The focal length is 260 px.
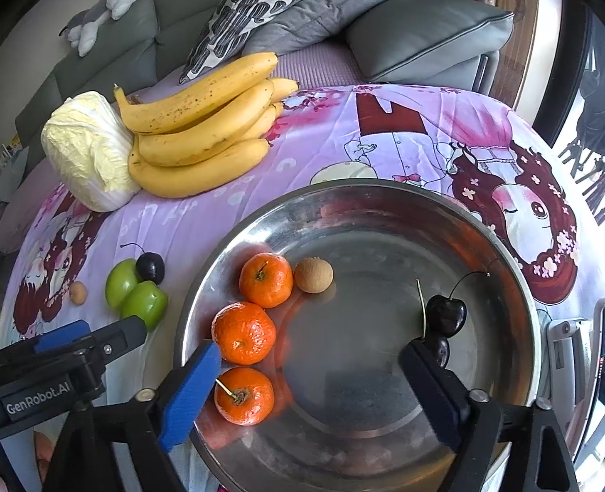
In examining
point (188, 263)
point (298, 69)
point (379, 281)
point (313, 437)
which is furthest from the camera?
point (298, 69)

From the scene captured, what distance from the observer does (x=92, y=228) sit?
28.0cm

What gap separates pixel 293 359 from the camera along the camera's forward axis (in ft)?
0.52

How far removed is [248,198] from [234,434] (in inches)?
7.65

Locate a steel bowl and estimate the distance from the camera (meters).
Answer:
(387,210), 0.183 meters

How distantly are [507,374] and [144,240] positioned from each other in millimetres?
339

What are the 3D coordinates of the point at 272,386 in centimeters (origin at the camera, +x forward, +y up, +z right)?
(14.9, -9.2, -2.1)

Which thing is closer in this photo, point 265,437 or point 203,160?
point 265,437

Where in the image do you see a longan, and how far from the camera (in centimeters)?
(313, 274), 16.5 centimeters

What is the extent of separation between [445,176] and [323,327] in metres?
0.18

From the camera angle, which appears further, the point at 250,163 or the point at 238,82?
the point at 250,163

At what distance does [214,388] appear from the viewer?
0.447 feet

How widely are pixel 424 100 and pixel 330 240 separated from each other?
0.27m

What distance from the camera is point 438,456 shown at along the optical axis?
0.10 metres

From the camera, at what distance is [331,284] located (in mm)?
180

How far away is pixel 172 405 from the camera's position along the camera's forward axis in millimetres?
62

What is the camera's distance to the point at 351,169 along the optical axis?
230mm

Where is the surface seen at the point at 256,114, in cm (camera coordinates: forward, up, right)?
(23.6, 13.7, -4.7)

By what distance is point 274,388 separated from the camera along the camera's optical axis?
14.8 centimetres
